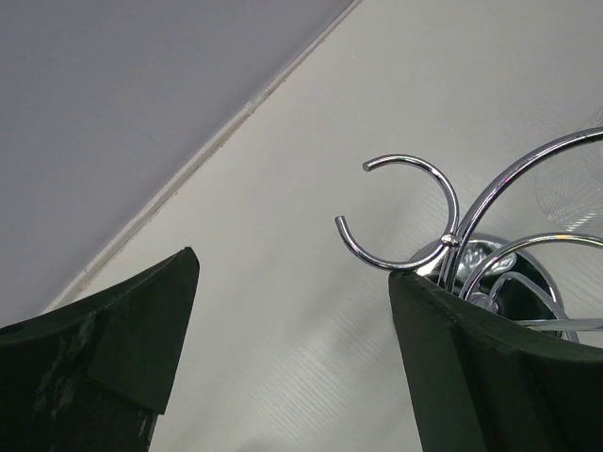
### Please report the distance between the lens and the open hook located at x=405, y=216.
It's roughly 14.9 inches from the lens.

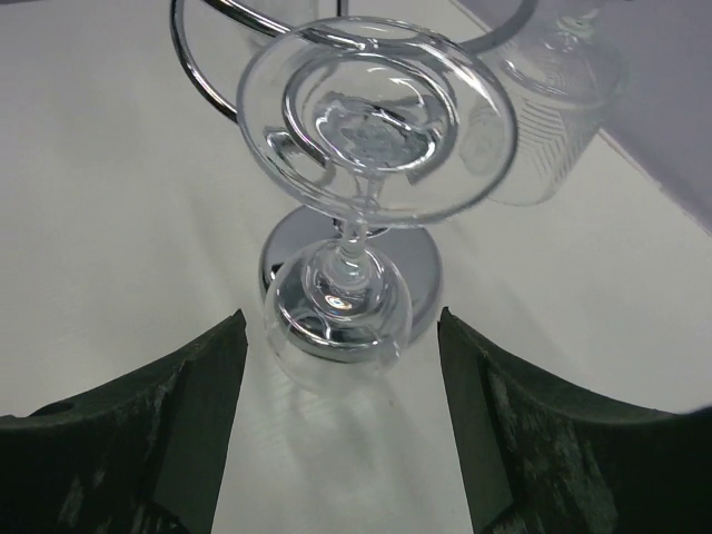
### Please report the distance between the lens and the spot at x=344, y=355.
It's roughly 12.4 inches from the lens.

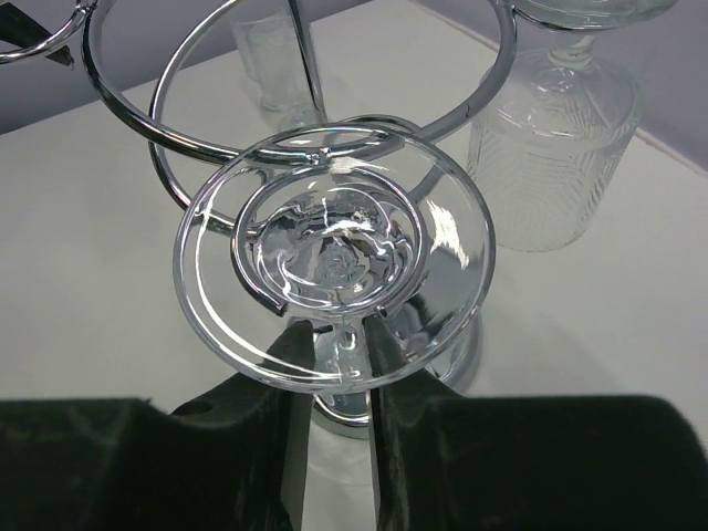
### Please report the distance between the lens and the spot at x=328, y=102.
It's roughly 21.7 inches from the lens.

